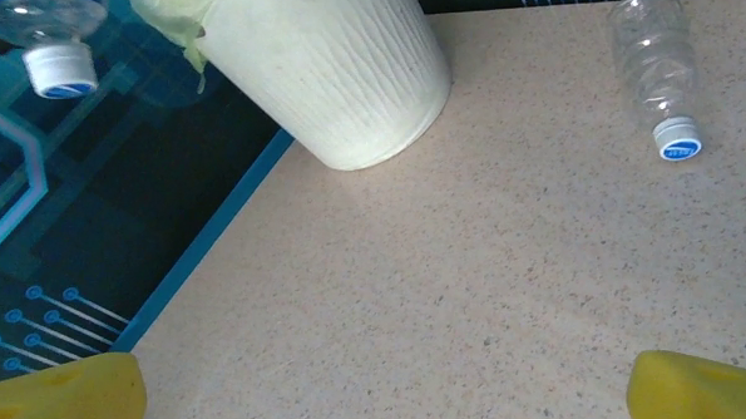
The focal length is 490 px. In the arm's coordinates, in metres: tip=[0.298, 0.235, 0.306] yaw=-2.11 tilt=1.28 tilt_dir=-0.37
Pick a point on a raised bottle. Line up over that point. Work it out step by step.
Raised bottle: at (57, 21)
Going straight down, the gripper lands: below the picture
Offset right in the picture ~ -0.189 m
Offset up in the picture ~ 0.239 m
Picture right, in the arm's axes = (cos(yaw), sin(yaw)) = (cos(-2.11), sin(-2.11)) = (-0.513, -0.858)
Picture up, in the arm's axes = (-sin(yaw), cos(yaw)) = (0.858, -0.513)
Move = offset right * picture right + offset up * picture up = -0.189 * (-0.513, -0.858) + 0.239 * (0.858, -0.513) = (0.302, 0.040) m
Goal = tip + move = (0.298, 0.235) + (0.302, 0.040) = (0.600, 0.275) m
Distance to move = sqrt(0.302**2 + 0.040**2) = 0.305 m
Lined up to begin with (within 0.02 m)? 0.305 >= 0.02, so no
